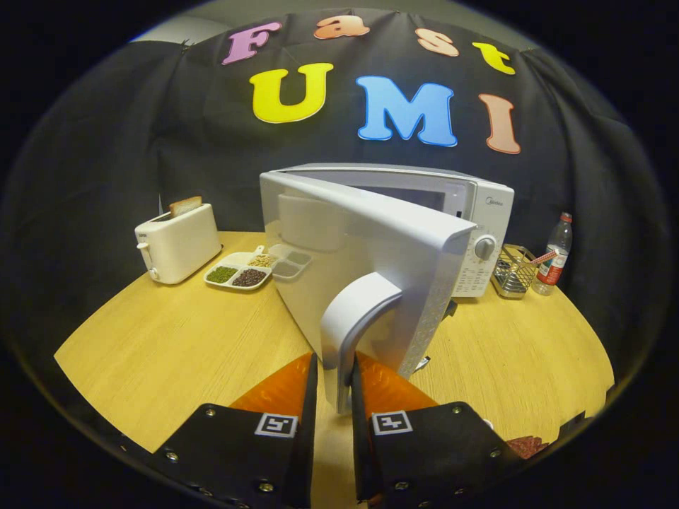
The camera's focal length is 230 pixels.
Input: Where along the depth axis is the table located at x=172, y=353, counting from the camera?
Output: ~27.1 centimetres
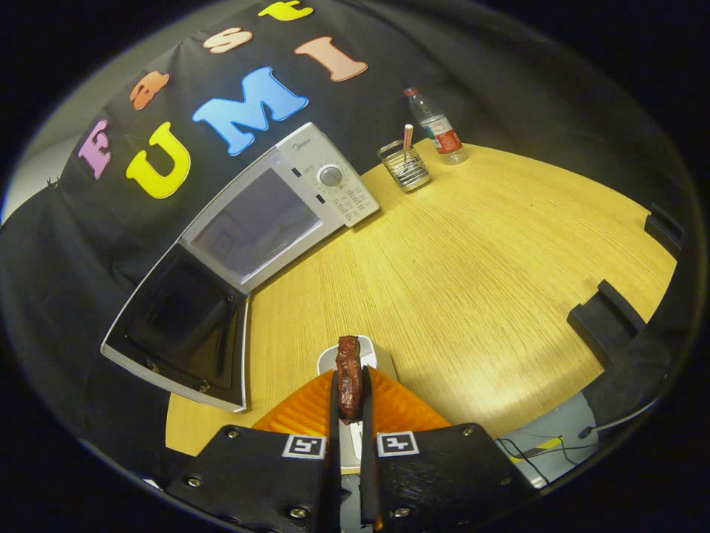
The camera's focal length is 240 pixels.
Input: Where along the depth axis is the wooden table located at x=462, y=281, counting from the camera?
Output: ~26.7 centimetres
